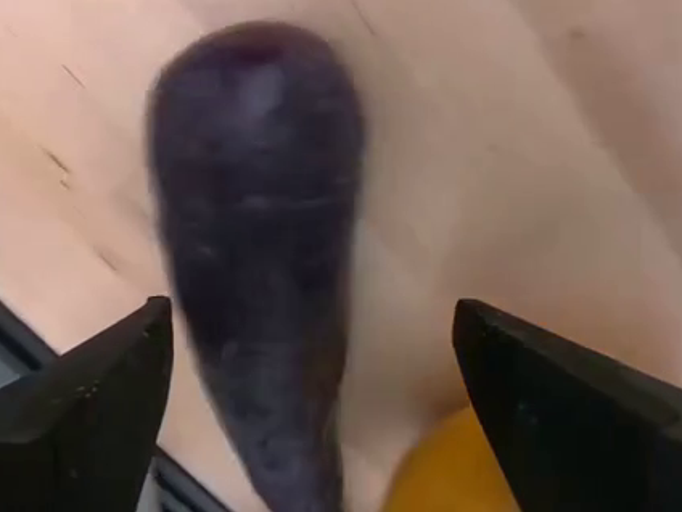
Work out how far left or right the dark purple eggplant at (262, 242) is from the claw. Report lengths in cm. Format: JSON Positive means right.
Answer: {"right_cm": -1.2}
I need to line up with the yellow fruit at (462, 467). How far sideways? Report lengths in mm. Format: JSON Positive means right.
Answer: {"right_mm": 28}
